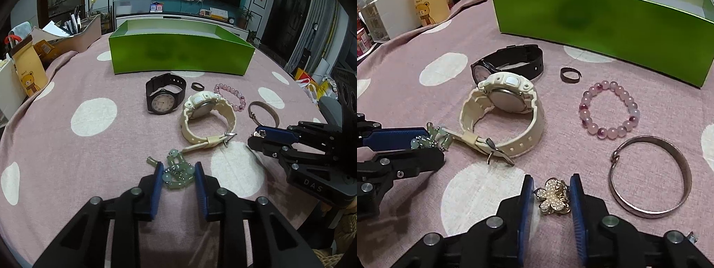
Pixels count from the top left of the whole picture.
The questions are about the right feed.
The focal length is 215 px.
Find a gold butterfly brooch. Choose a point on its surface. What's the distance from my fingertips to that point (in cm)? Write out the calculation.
Where the fingertips would meet: at (554, 185), depth: about 12.9 cm
Gold butterfly brooch: at (553, 196), depth: about 12.2 cm
Forward = object depth - fingertip depth = 12.2 - 12.9 = -0.7 cm
Right of the fingertips: about -0.1 cm
Down from the fingertips: about 0.5 cm
Total distance = sqrt(forward^2 + right^2 + down^2) = sqrt((-0.7)^2 + (-0.1)^2 + 0.5^2) = 0.9 cm
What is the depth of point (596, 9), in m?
0.189
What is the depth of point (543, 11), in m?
0.225
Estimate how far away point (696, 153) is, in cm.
14.0
